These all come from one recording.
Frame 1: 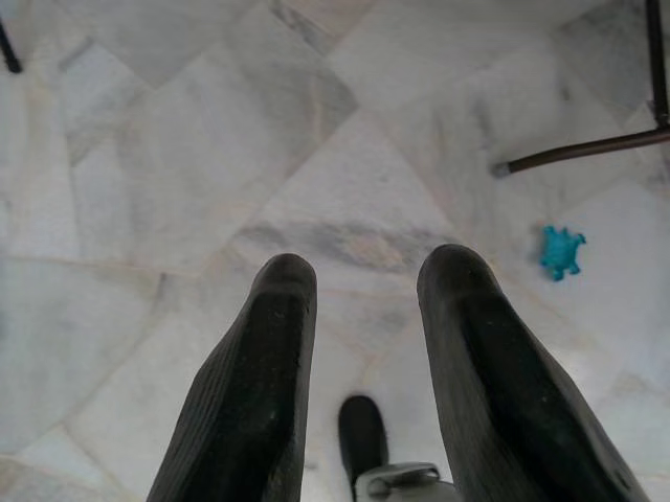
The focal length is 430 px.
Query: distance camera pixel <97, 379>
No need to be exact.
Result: 67 centimetres
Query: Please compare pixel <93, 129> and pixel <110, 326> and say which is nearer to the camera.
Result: pixel <110, 326>
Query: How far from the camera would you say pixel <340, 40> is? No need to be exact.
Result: 86 centimetres
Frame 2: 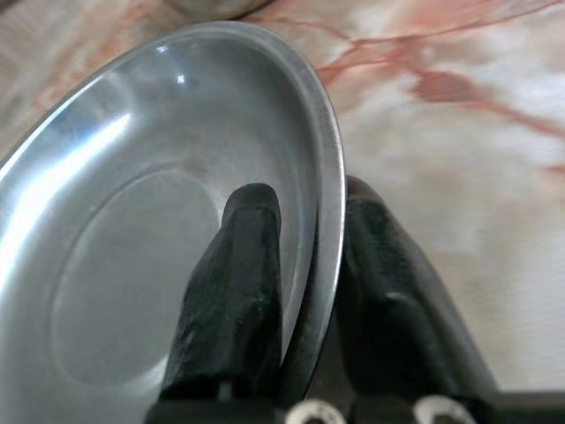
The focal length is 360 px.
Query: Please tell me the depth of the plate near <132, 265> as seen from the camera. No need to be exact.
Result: 15 centimetres
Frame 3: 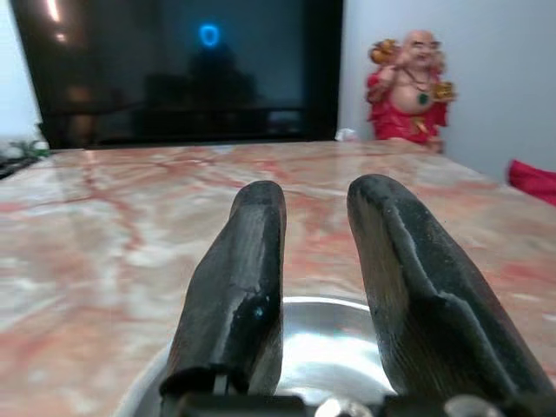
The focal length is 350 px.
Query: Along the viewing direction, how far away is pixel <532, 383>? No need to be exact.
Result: 6 centimetres
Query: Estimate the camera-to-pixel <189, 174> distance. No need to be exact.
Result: 60 centimetres
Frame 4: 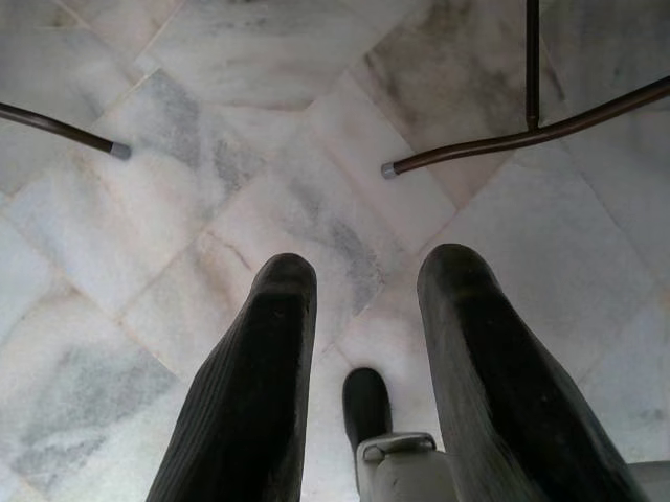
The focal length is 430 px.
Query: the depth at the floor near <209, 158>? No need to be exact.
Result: 71 centimetres
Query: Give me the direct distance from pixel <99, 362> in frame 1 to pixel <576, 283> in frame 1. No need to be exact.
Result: 79 centimetres
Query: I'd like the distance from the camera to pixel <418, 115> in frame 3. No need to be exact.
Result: 134 centimetres
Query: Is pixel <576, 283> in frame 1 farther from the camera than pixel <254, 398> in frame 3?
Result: yes
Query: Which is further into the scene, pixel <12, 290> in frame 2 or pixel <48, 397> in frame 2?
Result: pixel <12, 290> in frame 2
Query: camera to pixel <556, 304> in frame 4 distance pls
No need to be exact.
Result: 68 centimetres
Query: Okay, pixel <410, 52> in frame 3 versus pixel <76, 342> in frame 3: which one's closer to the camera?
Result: pixel <76, 342> in frame 3
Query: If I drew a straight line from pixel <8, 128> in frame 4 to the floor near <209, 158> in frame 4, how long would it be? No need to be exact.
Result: 35 centimetres
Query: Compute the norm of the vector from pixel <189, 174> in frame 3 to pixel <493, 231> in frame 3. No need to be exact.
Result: 46 centimetres
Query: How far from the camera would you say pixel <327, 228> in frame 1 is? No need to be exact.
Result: 72 centimetres
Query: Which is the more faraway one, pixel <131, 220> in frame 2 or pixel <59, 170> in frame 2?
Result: pixel <59, 170> in frame 2
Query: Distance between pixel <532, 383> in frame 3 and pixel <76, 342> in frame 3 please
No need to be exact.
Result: 26 centimetres
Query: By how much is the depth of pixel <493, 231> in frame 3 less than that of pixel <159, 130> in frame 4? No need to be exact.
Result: 34 centimetres
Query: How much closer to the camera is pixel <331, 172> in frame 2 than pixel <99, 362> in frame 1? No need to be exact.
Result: 60 centimetres
